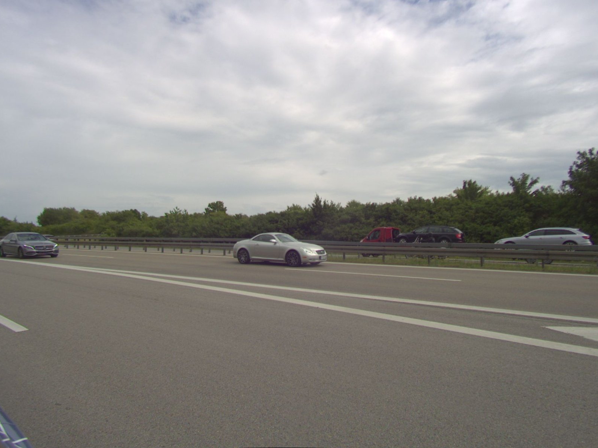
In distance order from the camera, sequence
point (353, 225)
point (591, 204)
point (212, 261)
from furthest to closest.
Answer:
point (353, 225)
point (591, 204)
point (212, 261)

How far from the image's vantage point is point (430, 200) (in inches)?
1564

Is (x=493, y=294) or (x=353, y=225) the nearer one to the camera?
(x=493, y=294)

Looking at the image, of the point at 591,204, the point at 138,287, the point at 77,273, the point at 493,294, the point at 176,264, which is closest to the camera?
the point at 493,294

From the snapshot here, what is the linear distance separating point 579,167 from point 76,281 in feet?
116

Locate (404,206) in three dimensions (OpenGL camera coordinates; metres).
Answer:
(11.38, 1.89, -40.66)

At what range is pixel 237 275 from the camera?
1204 centimetres

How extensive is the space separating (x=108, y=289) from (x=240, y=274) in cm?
415

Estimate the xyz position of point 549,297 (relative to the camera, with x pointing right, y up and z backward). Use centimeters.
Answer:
(515, -147, -789)

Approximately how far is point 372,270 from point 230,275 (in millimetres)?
5419

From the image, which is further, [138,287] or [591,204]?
[591,204]

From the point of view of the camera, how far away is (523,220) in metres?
31.0

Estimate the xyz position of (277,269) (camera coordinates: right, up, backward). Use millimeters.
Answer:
(-846, -1682, -14232)

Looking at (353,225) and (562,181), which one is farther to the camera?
(353,225)

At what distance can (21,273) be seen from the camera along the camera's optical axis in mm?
13206

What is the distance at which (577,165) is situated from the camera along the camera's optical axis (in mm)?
31568

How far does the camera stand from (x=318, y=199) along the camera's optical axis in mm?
41884

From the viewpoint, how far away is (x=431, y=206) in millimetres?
36985

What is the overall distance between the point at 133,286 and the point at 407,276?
26.4ft

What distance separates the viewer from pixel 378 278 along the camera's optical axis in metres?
11.2

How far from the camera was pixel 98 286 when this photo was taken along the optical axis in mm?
9676

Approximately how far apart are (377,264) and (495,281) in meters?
6.51

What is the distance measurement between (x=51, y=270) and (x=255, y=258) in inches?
312
